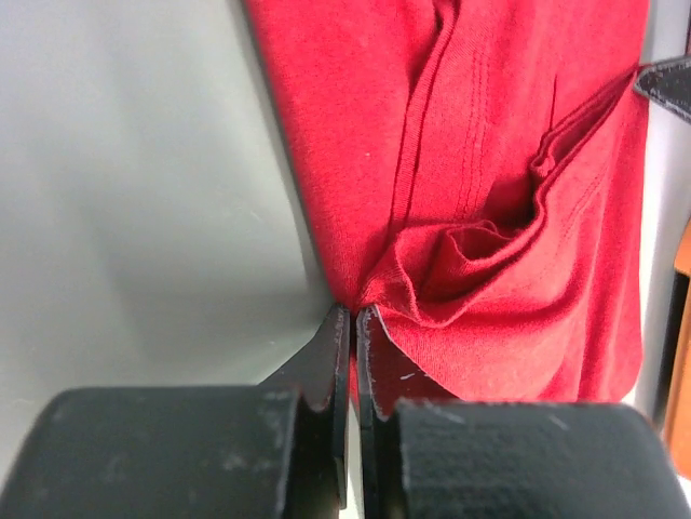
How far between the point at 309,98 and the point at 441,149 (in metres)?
0.056

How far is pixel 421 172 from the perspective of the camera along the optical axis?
147 millimetres

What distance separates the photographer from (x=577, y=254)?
0.221 m

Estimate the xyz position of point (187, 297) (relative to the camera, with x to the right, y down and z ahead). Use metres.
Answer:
(-0.043, 0.010, 0.111)

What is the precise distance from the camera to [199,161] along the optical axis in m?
0.104

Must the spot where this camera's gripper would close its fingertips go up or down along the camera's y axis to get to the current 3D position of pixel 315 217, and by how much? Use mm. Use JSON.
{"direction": "up", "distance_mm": 32}

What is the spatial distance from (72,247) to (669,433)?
60.8cm

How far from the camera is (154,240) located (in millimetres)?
103

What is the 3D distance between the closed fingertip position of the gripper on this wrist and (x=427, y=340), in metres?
0.028

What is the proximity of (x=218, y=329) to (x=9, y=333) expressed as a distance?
0.047 meters

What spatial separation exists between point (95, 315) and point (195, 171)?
1.63 inches

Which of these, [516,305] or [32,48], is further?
[516,305]

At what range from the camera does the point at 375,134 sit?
0.431 feet

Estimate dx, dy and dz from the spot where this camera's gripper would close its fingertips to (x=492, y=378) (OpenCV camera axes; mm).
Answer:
(60, 32, 31)

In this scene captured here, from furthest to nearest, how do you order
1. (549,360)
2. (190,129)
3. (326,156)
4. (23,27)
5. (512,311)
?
(549,360) > (512,311) > (326,156) > (190,129) > (23,27)

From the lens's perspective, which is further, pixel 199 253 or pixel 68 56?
pixel 199 253

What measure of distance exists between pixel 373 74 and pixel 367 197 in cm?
3.7

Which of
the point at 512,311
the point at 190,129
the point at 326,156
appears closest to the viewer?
the point at 190,129

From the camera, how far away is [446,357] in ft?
0.521

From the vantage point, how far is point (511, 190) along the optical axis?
0.184m

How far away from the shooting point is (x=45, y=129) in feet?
0.276

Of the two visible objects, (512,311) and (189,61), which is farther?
(512,311)

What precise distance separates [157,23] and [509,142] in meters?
0.136

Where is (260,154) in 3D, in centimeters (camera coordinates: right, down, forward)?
(-2.4, -2.8, 11.3)

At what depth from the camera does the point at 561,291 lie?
0.687 ft

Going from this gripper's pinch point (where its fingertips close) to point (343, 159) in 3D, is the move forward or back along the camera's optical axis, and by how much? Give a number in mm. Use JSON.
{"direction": "back", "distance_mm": 23}

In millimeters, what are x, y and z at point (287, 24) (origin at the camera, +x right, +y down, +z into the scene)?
(-16, -60, 107)
